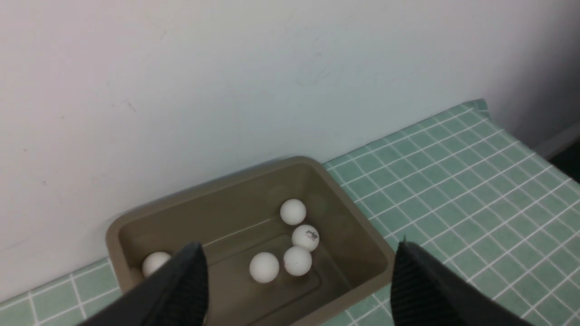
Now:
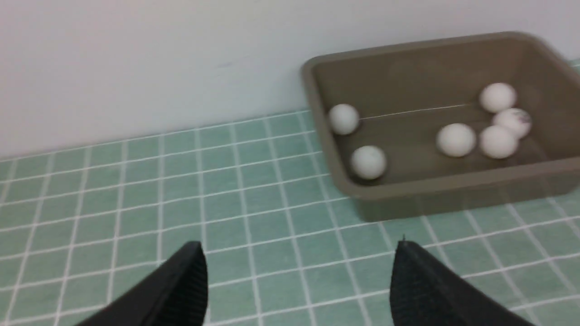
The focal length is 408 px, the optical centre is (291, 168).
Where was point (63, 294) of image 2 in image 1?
out of view
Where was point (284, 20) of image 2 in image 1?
[77, 192]
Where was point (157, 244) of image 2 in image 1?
out of view
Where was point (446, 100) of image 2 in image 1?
[253, 220]
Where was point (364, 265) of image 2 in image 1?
out of view
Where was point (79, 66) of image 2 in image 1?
out of view
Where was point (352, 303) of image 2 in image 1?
out of view
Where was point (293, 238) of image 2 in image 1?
out of view
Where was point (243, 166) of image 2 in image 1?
out of view
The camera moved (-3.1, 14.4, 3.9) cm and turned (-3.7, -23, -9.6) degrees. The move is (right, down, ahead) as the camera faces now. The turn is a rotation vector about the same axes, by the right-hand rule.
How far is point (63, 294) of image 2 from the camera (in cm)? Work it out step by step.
Match in image 1: out of view, so can't triangulate
Estimated depth ≈ 41.3 cm
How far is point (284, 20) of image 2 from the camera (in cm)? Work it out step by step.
Match in image 1: (77, 192)
Lens distortion: small
With the camera's turn undone = (77, 192) rotated by (3.7, 23, 9.6) degrees = (258, 145)
Disparity in y = 145 - 20 = 125 px
Pixels from centre = 145 - 168 = -23 px
Depth = (focal length · move down - pixels from centre · move ahead) / disparity = (408 · 14.4 - (-23) · 3.9) / 125 = (5875.2 - (-89.7)) / 125 = 5964.9 / 125 = 47.7 cm
